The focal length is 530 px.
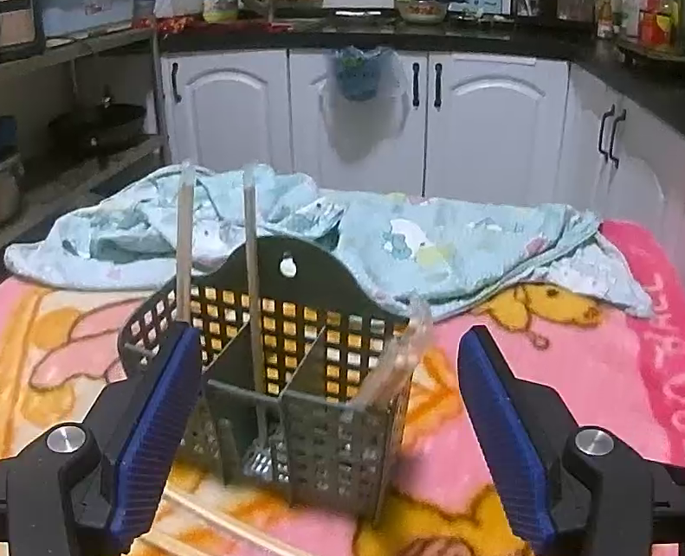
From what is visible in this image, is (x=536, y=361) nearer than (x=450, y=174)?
Yes

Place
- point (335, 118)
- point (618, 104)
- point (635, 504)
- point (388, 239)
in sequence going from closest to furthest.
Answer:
1. point (635, 504)
2. point (388, 239)
3. point (618, 104)
4. point (335, 118)

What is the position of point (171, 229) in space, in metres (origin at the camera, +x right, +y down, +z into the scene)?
(-0.204, -0.055, 0.613)

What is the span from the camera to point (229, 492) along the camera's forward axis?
34.3cm

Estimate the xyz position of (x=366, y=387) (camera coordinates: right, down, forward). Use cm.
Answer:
(1.1, 5.2, 24.8)

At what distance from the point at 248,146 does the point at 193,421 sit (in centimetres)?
139.4

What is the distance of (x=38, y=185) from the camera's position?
1211 millimetres

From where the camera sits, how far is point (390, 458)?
0.305m

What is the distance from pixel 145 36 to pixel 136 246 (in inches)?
42.66

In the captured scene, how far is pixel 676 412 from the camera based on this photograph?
0.377m

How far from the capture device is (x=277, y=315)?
352mm

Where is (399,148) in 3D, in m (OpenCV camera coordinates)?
(0.170, -0.380, 1.531)

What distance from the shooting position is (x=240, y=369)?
0.337 m

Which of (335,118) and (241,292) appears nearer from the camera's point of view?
(241,292)

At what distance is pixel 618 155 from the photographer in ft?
3.145

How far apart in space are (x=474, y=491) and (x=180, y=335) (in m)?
0.294

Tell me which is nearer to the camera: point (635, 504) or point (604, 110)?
point (635, 504)

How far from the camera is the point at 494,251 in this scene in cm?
58.4

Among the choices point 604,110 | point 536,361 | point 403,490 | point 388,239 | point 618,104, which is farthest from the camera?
point 604,110

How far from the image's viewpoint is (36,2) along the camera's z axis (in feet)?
3.124

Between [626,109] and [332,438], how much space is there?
3.045ft

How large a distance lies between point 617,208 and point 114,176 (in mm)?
1300

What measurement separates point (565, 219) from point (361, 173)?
1004 mm
